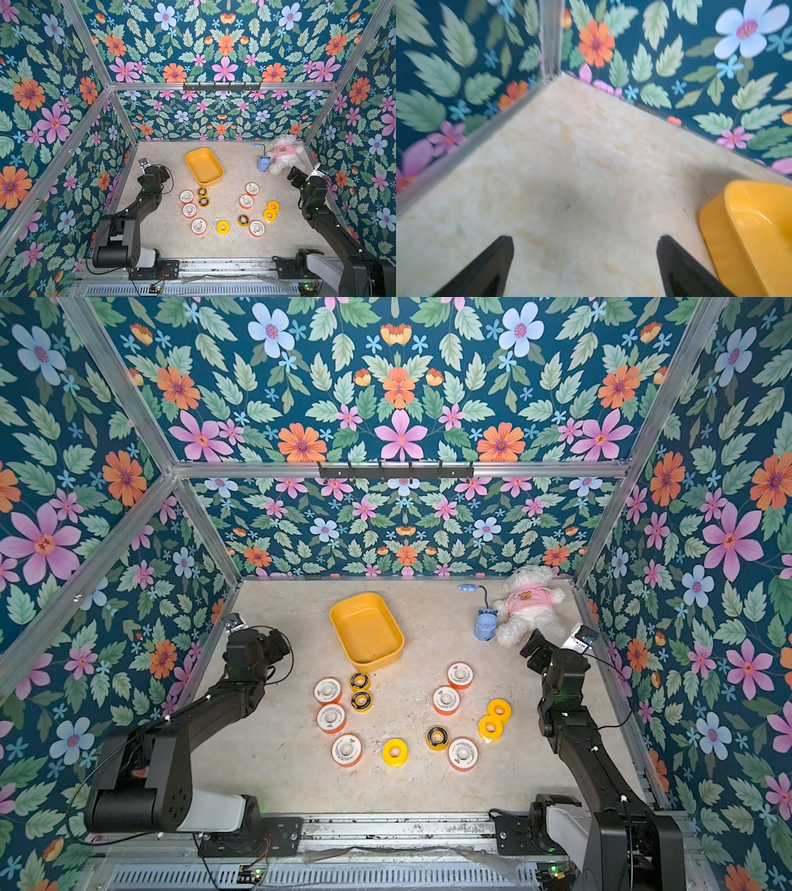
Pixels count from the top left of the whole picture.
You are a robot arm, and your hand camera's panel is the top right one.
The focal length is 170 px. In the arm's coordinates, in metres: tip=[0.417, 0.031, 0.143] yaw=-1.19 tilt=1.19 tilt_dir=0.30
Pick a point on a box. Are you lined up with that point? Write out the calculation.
Box: at (769, 231)
Where the gripper would land, going straight down: (567, 272)
Error right in the picture: about 0.326 m
Error up in the picture: about 0.058 m
Picture right, in the arm's axes = (cos(yaw), sin(yaw)) = (cos(-1.19), sin(-1.19)) = (0.372, -0.928)
Picture up, in the arm's axes = (-sin(yaw), cos(yaw)) = (0.928, 0.372)
Move = error right * picture right + error up * picture up = 0.326 * (0.372, -0.928) + 0.058 * (0.928, 0.372) = (0.175, -0.281) m
Goal = tip + move = (0.417, 0.031) + (0.175, -0.281) = (0.592, -0.250) m
Length of the move = sqrt(0.175^2 + (-0.281)^2) = 0.331 m
Lined up (within 0.02 m)? 0.331 >= 0.02, so no
